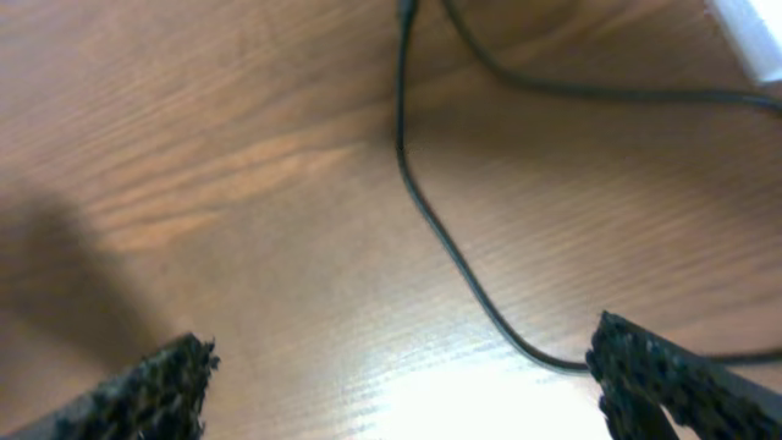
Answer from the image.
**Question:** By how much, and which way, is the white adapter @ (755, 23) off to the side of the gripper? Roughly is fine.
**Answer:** Right by 17 centimeters

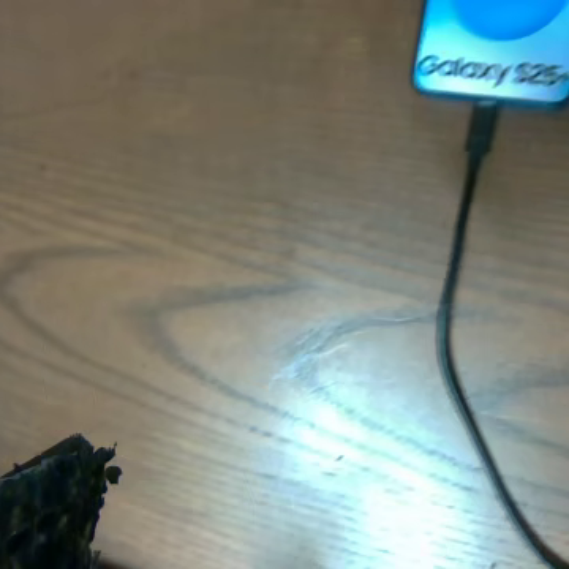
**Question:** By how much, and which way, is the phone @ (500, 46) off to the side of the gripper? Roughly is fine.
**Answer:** Right by 7 centimeters

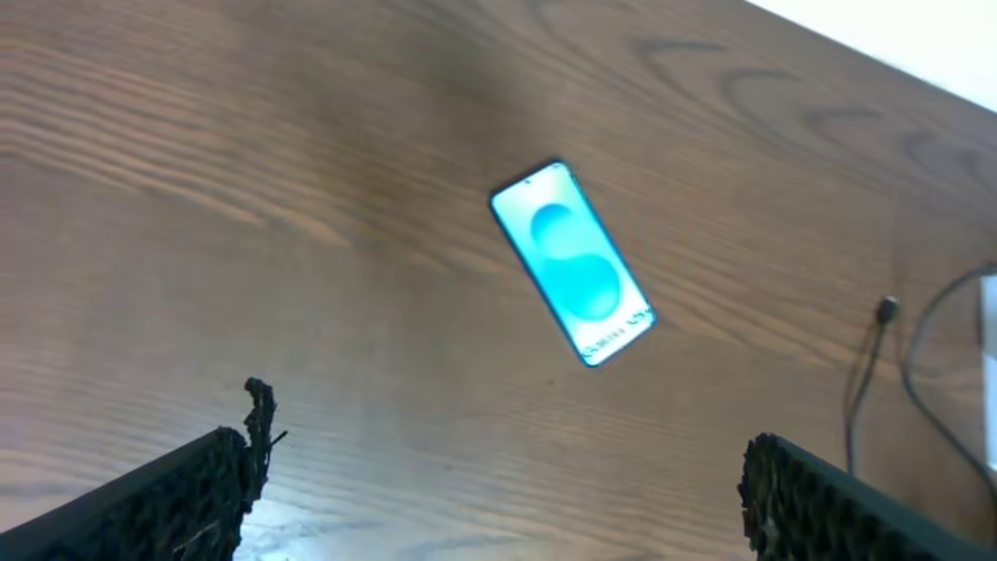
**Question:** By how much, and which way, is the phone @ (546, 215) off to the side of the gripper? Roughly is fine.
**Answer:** Right by 3 centimeters

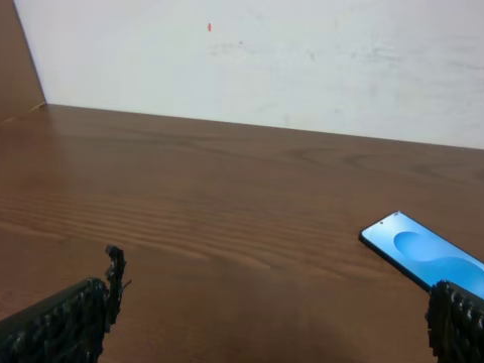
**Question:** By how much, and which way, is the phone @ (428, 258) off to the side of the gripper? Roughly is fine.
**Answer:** Right by 16 centimeters

